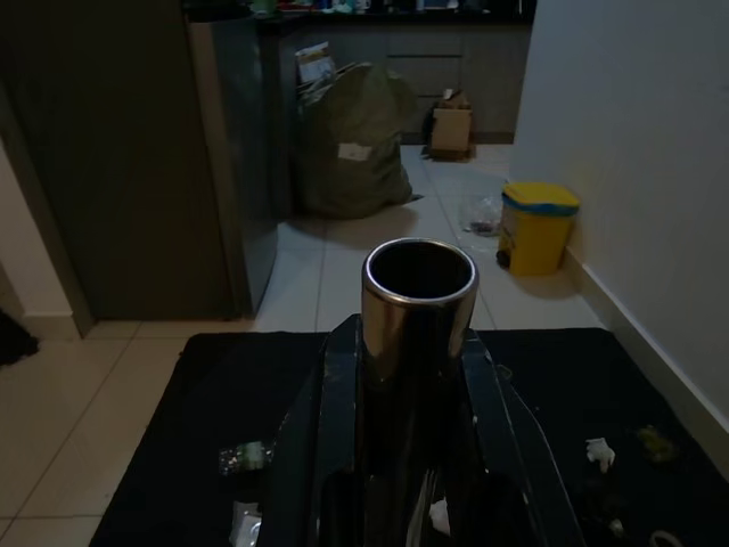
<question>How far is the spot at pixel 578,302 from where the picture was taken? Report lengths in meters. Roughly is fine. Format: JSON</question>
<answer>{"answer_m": 1.45}</answer>
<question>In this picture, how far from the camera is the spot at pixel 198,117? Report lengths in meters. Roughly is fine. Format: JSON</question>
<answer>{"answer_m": 1.05}</answer>
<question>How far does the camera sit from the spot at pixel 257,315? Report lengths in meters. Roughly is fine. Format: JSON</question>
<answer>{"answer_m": 1.39}</answer>
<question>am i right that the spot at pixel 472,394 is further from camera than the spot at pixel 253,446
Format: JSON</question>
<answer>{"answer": false}</answer>
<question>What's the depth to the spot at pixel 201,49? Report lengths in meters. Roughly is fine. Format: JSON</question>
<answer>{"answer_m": 0.98}</answer>
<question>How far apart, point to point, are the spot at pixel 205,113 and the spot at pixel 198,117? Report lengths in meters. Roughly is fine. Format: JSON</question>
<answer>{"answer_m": 0.02}</answer>
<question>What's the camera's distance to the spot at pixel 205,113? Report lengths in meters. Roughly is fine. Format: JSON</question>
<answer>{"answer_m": 1.04}</answer>
